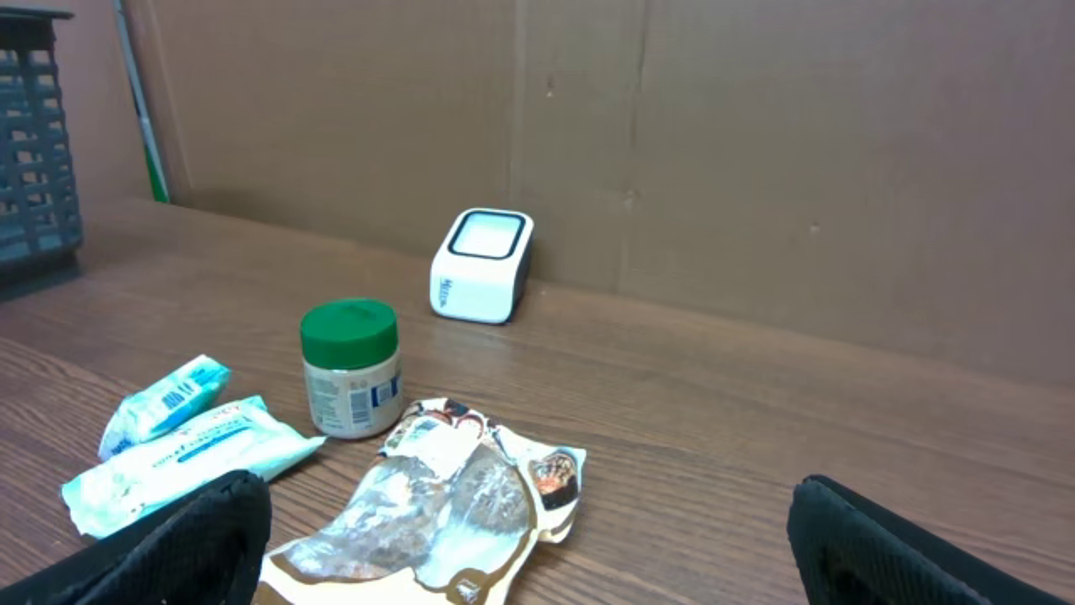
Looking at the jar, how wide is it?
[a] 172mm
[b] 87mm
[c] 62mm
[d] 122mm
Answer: c
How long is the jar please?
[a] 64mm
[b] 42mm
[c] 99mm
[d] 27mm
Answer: c
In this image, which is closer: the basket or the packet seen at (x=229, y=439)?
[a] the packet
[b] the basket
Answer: a
